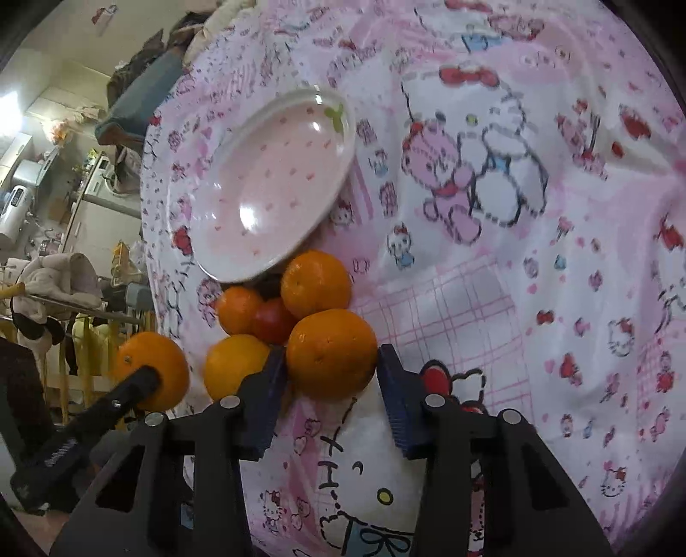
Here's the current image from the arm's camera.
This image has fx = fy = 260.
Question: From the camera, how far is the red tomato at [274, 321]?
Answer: 16.3 centimeters

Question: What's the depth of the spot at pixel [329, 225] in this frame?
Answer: 17.9 centimeters

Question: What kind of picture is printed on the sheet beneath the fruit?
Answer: Cartoon cats with bows

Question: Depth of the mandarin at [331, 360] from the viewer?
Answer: 10.1 centimeters

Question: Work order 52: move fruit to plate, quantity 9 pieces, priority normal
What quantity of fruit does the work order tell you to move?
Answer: 9 pieces

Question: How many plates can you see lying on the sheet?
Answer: One plate

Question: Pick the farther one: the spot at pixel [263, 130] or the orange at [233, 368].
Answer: the spot at pixel [263, 130]

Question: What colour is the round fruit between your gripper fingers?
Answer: The fruit is orange.

